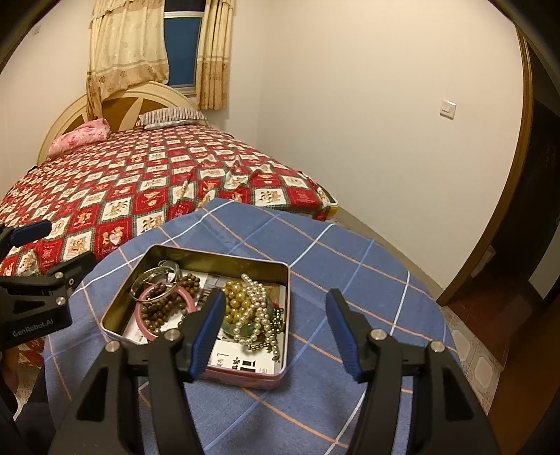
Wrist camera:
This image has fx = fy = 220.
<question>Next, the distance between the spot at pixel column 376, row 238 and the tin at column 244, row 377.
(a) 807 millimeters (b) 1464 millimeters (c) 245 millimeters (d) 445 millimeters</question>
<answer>(b)</answer>
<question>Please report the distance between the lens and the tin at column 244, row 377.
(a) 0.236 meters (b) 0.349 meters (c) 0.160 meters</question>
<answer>(c)</answer>
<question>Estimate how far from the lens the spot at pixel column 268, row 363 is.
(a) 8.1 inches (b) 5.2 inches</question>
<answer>(a)</answer>
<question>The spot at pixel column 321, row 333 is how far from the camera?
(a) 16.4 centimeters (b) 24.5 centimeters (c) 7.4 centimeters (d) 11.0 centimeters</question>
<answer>(b)</answer>
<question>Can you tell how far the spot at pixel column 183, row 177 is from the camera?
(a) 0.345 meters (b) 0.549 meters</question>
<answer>(b)</answer>
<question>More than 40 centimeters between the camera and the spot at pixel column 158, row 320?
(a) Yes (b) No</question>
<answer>(b)</answer>
